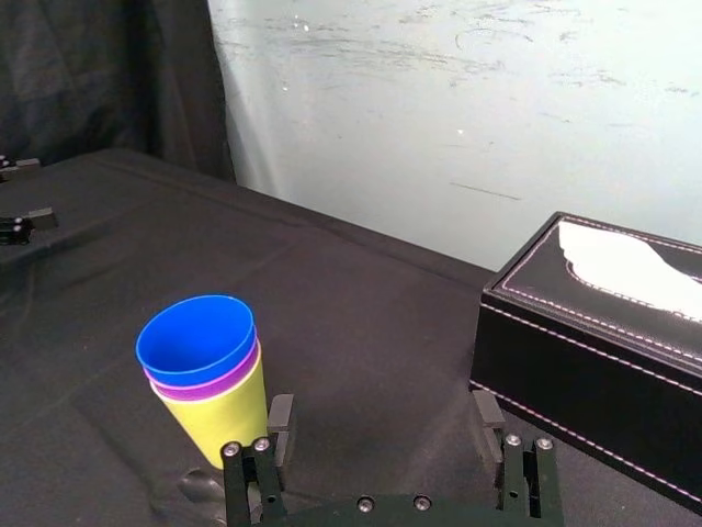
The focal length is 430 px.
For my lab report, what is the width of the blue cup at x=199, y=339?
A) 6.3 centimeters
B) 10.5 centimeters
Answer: A
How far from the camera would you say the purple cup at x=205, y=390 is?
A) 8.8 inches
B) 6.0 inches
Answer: A
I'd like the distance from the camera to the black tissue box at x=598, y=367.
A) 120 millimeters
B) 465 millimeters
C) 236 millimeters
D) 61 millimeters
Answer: C
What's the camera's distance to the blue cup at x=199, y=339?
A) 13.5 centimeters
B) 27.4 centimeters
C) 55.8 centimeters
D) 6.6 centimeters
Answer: B
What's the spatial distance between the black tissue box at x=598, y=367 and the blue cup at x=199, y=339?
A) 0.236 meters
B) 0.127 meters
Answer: A
